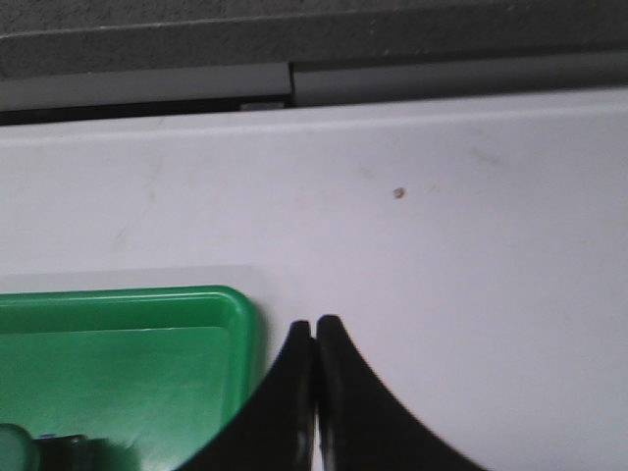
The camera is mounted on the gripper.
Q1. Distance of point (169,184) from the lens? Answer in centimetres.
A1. Maybe 39.8 centimetres.

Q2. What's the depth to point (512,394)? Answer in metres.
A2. About 0.302 metres from the camera.

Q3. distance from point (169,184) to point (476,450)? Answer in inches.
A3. My estimate is 11.5 inches.

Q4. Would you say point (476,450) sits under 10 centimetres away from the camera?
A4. no

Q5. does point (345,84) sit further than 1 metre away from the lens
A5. no

